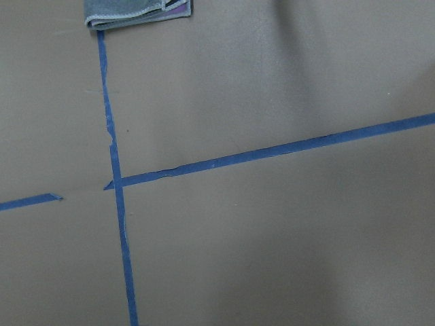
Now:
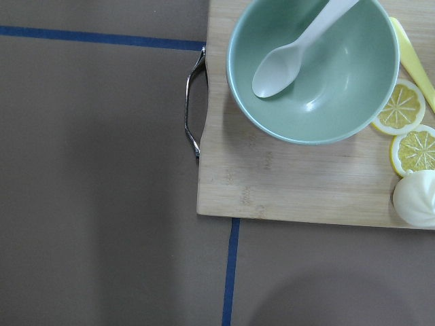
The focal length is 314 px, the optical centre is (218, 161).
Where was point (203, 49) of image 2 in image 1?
out of view
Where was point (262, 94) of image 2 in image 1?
out of view
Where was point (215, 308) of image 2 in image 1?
out of view
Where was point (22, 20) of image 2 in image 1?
[248, 144]
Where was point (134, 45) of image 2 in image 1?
[375, 135]
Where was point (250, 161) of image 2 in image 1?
out of view
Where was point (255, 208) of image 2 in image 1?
out of view
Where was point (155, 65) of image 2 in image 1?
[408, 149]
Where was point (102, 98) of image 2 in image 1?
[356, 201]
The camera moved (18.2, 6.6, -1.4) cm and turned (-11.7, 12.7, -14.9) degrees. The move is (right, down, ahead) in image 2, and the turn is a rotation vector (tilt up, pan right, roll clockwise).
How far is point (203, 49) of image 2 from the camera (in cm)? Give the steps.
Match in image 1: out of view, so can't triangulate
Estimated depth ≈ 32.6 cm
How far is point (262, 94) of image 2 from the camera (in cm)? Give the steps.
Match in image 1: out of view, so can't triangulate
Estimated depth ≈ 29.6 cm
